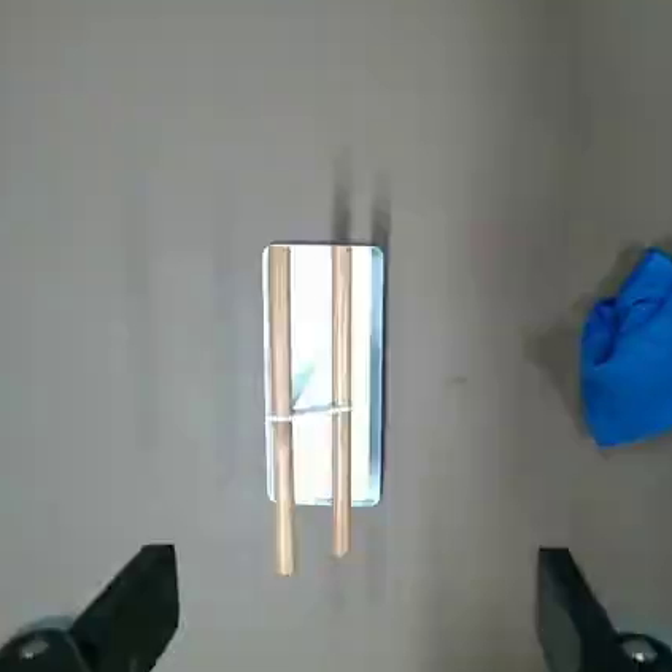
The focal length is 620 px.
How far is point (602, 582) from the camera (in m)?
0.60
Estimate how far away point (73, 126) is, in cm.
53.5
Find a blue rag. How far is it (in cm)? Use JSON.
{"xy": [642, 339], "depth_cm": 52.1}
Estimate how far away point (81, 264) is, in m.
0.56
